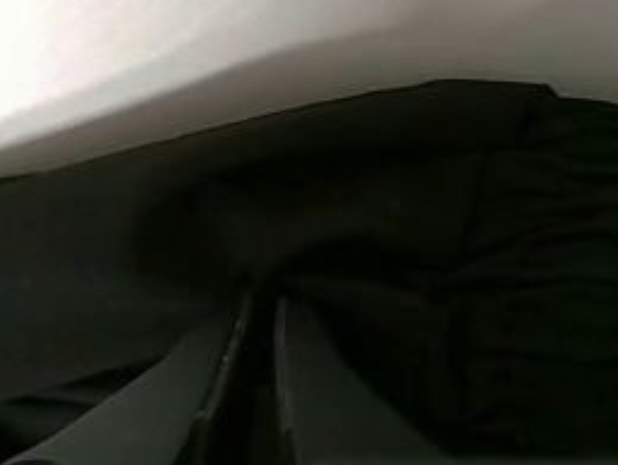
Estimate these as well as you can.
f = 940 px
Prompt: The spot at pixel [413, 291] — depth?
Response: Close to 145 millimeters.

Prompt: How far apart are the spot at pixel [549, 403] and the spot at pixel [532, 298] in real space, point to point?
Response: Approximately 16 millimeters.

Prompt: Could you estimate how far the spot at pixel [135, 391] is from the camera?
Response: Roughly 102 millimeters from the viewpoint.

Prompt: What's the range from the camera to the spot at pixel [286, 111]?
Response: It's roughly 152 millimeters from the lens.

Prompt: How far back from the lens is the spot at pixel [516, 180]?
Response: Approximately 146 millimeters.

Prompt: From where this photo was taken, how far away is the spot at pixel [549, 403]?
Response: The camera is 142 millimeters from the spot at pixel [549, 403].

